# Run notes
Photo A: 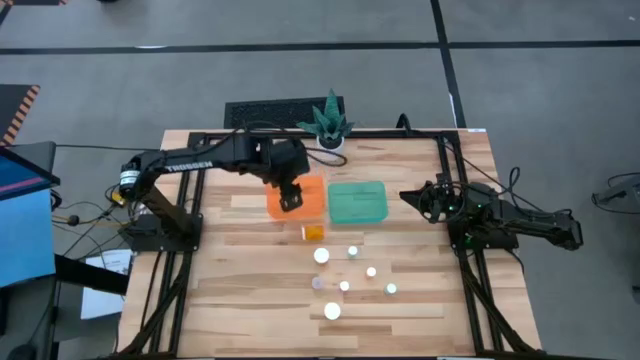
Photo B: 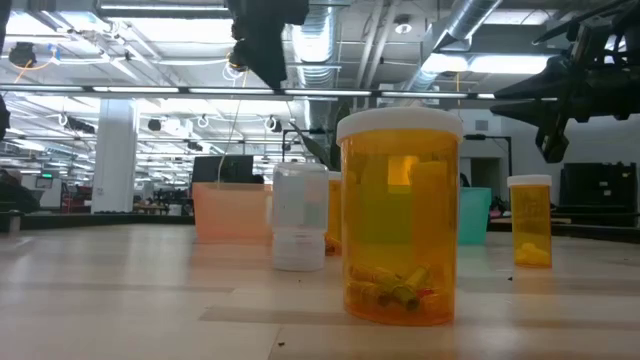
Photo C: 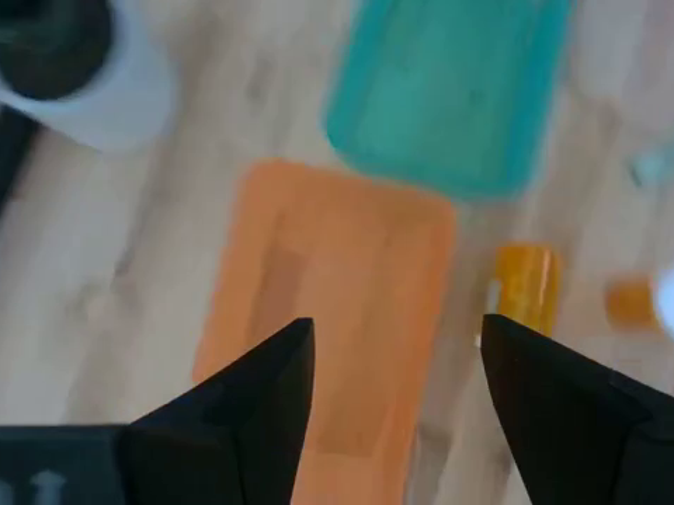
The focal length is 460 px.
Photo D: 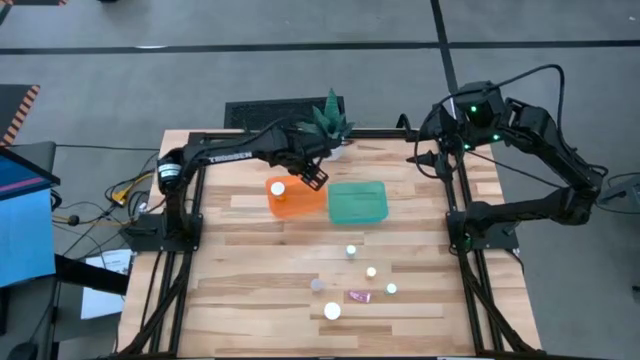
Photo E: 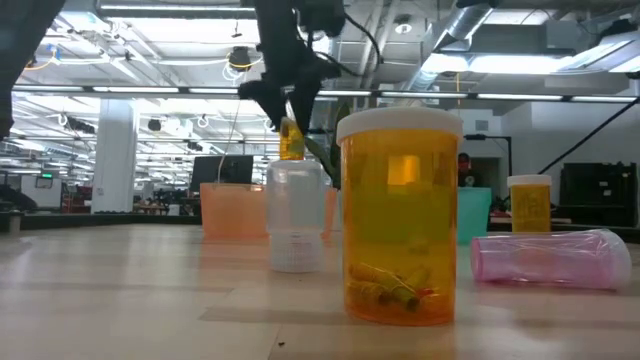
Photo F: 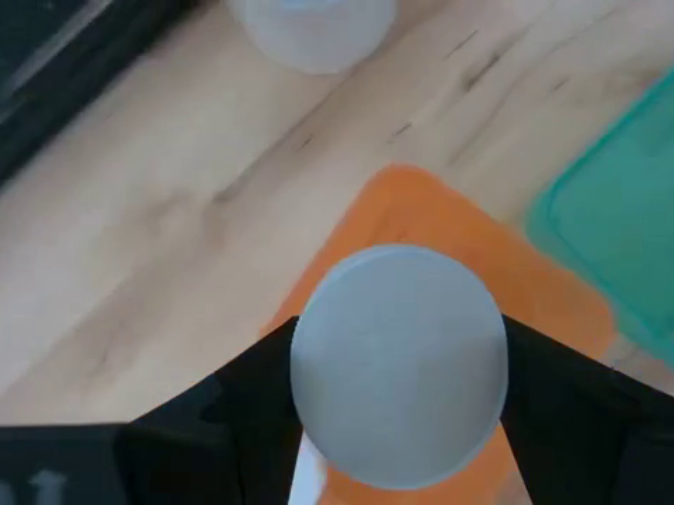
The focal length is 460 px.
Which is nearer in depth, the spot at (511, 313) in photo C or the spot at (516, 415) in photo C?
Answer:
The spot at (516, 415) in photo C.
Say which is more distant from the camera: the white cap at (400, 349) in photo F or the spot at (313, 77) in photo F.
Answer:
The spot at (313, 77) in photo F.
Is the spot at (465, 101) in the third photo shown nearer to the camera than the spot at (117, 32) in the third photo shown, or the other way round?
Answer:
The spot at (117, 32) in the third photo shown.
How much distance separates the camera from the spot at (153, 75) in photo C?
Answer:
0.318 m.
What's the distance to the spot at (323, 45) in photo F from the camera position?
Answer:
0.239 m.
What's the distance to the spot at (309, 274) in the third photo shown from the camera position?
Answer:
0.325 m.
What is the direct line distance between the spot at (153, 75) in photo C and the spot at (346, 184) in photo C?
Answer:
0.153 m.
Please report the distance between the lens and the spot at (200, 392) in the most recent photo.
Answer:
0.068 m.
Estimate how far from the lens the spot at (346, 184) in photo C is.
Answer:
0.329 m.
